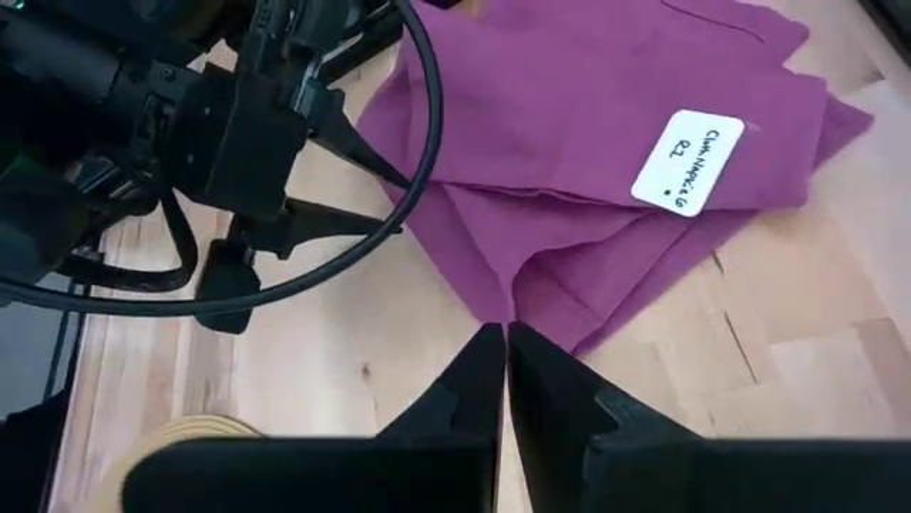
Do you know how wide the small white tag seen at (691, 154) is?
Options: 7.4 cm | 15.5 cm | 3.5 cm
3.5 cm
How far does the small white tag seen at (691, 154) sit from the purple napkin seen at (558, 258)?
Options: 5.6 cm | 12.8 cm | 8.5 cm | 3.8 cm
8.5 cm
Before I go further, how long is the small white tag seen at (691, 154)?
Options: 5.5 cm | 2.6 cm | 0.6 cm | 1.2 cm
5.5 cm
